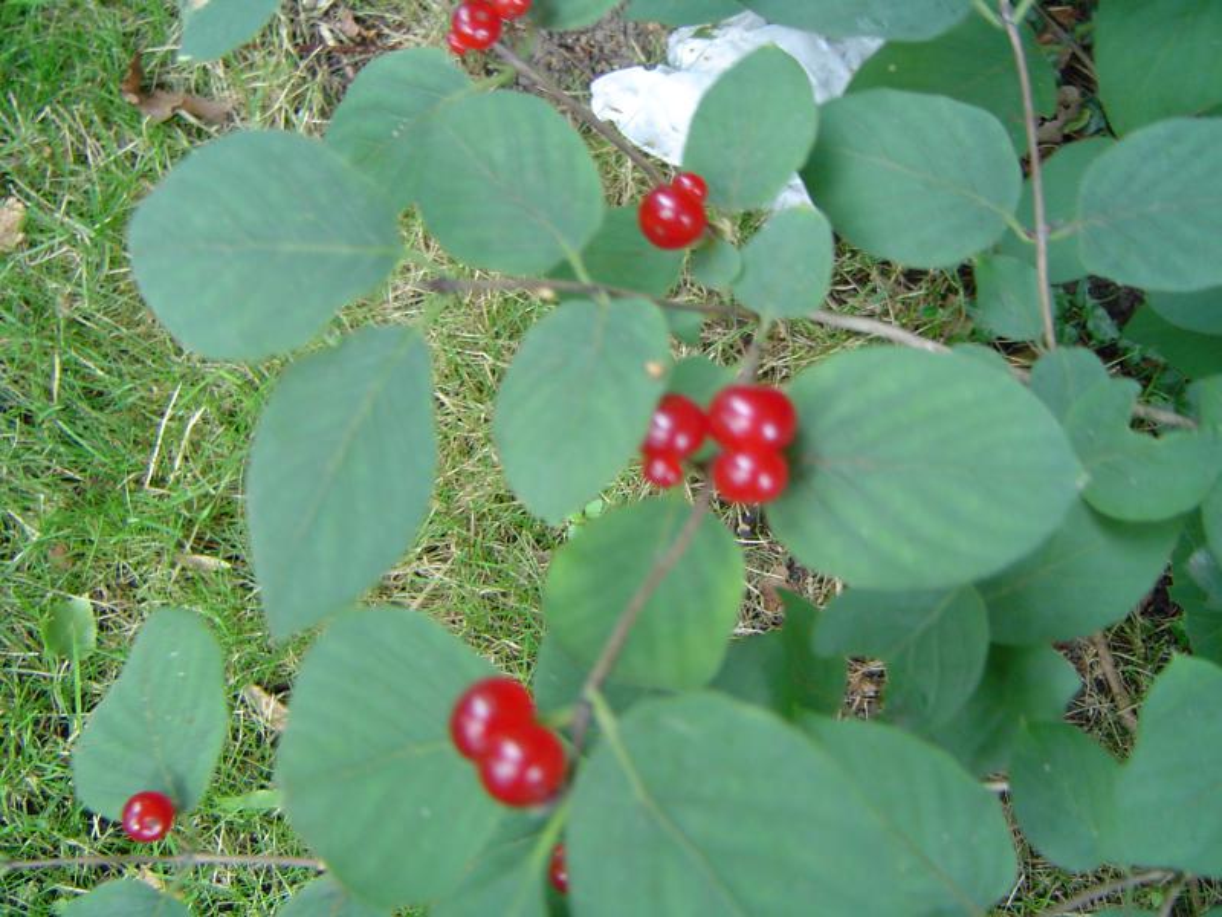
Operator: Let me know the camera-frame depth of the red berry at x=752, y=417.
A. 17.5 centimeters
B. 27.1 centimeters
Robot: A
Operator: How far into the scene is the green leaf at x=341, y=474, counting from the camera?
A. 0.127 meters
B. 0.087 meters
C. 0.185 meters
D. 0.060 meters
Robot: C
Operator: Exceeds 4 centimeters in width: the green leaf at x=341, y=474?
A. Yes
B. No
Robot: B
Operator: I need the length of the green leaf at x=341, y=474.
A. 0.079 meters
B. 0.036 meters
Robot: B
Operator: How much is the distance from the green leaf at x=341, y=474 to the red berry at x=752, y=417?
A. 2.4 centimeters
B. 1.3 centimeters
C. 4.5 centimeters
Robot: C
